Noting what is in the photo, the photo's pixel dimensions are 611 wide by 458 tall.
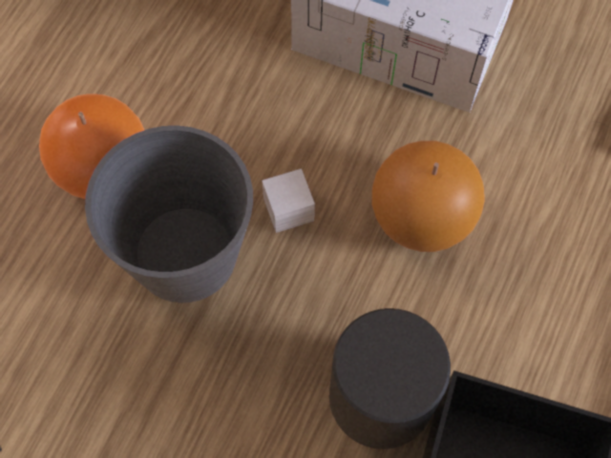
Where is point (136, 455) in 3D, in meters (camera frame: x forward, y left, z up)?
(0.541, 0.091, -0.123)

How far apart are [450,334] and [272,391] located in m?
0.106

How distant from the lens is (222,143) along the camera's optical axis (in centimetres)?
52.9

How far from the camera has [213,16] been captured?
65.3 centimetres

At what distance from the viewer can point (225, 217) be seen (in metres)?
0.578

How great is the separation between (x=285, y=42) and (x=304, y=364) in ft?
0.704

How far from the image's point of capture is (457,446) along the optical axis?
0.541 metres

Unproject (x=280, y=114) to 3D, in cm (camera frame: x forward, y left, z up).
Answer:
(62.5, 1.6, 7.2)

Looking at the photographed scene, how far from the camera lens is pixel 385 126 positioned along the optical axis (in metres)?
0.622

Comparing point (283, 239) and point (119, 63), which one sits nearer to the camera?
point (283, 239)

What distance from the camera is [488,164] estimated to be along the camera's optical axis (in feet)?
2.006

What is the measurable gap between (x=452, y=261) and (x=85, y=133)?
223mm

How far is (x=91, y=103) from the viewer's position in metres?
0.564

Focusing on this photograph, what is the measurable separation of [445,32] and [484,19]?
0.025m

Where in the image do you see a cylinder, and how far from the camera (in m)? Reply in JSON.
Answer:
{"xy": [388, 377], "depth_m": 0.487}

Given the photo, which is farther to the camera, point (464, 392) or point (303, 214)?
point (303, 214)

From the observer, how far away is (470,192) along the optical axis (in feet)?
1.792

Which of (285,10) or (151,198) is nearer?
(151,198)
